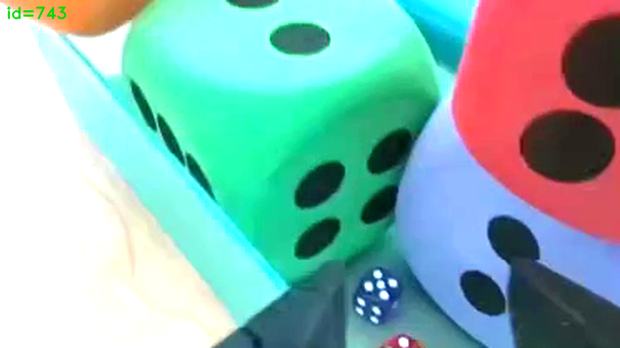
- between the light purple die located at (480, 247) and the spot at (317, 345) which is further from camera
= light purple die located at (480, 247)
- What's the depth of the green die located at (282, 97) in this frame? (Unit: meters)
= 0.137
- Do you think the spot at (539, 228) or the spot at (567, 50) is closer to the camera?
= spot at (567, 50)
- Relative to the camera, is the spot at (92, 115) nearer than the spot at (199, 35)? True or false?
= False
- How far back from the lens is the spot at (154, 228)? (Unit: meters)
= 0.209
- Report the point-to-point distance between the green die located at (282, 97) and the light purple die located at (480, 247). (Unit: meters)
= 0.069
